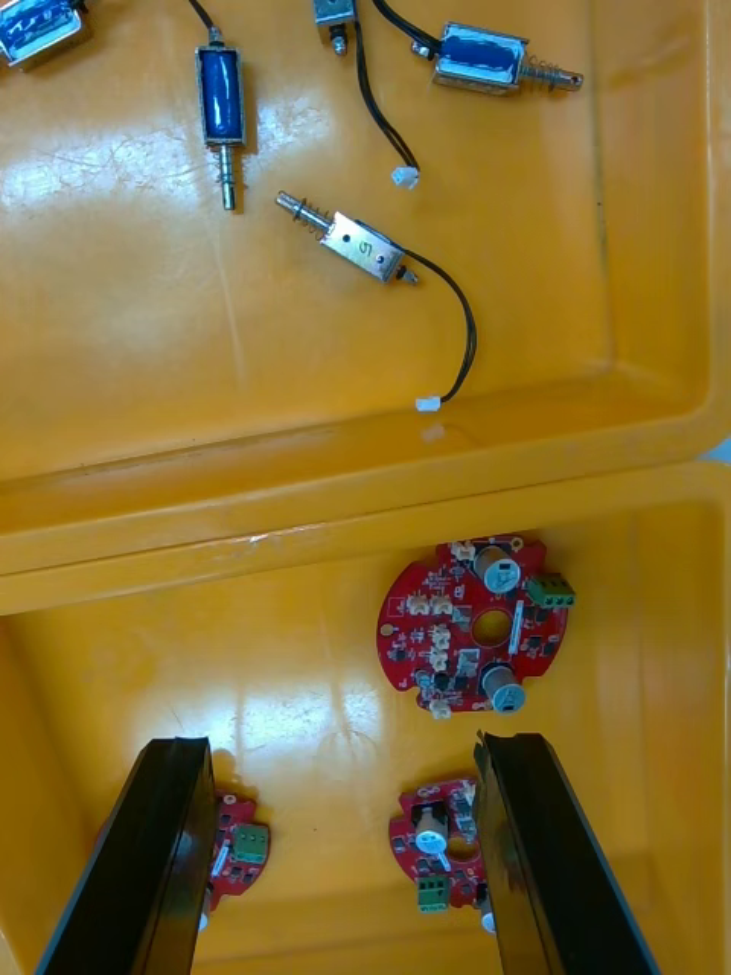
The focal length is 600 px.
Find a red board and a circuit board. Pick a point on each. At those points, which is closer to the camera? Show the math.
Red board: pixel (224, 875), depth ≈ 32.5 cm
Circuit board: pixel (430, 628), depth ≈ 27.0 cm
Depths: 27.0 < 32.5
Closer: circuit board
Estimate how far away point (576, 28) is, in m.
0.214
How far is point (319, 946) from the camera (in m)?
0.348
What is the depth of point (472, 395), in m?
0.254
